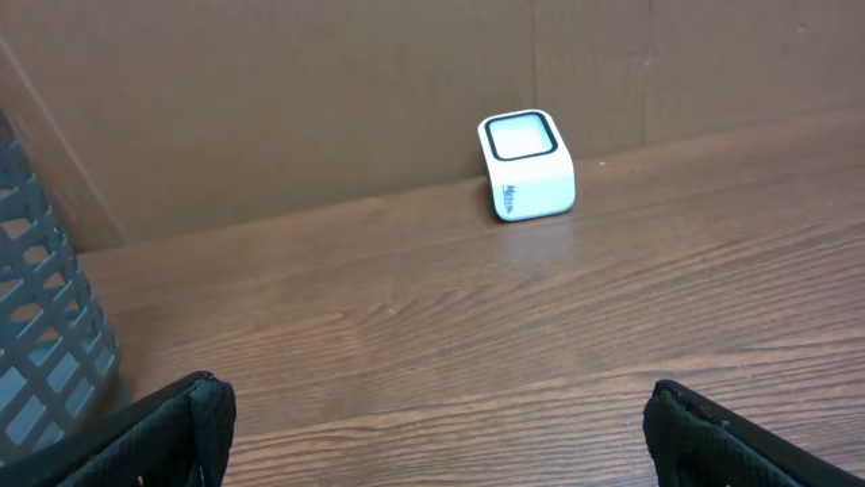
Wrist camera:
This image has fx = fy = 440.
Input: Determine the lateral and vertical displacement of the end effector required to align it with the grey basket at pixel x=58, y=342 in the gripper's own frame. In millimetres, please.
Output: Move 242 mm left and 108 mm down.
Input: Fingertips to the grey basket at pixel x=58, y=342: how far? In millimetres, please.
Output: The grey basket at pixel x=58, y=342 is 305 mm away.
